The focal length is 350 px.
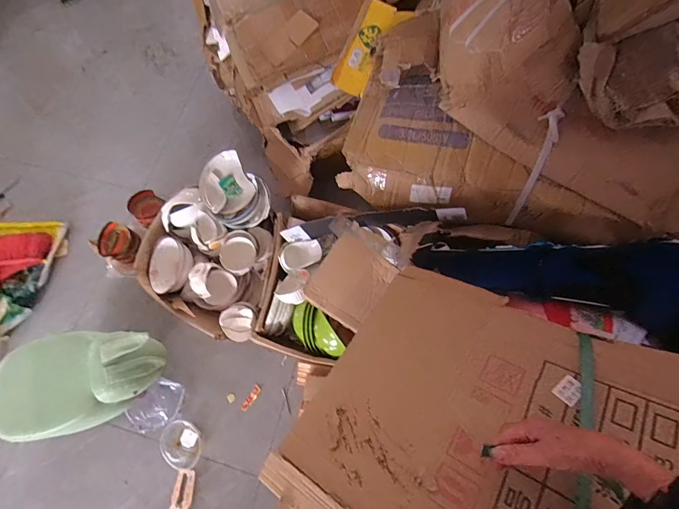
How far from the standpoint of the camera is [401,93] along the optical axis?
35.35 inches

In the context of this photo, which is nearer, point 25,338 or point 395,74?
point 395,74

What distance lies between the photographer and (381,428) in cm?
55.9

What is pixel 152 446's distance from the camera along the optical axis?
111.2cm

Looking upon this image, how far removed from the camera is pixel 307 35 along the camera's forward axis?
1057 mm

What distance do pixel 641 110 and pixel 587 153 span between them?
0.393 ft

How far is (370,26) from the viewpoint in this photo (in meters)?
1.076

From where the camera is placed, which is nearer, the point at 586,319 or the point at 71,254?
the point at 586,319

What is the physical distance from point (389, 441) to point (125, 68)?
199.4 cm

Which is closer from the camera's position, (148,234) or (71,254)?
(148,234)

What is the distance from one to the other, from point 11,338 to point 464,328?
5.072ft

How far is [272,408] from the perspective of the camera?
3.667 feet

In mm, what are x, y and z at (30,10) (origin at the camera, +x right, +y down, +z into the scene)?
(-1721, -1359, 1929)

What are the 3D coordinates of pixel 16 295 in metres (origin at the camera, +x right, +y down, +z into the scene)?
(-1.189, 0.152, 1.277)

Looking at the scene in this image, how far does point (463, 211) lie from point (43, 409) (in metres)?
1.223

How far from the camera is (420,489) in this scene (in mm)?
486

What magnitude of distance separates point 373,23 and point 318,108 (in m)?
0.300

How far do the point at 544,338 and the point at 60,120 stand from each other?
2094 mm

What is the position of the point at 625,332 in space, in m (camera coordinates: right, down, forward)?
(0.647, 0.176, 0.785)

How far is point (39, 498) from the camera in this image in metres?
1.123

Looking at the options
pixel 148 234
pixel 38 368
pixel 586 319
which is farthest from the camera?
pixel 148 234

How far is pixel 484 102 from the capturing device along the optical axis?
0.759m

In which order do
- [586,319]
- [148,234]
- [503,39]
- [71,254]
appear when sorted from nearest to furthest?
[503,39] < [586,319] < [148,234] < [71,254]
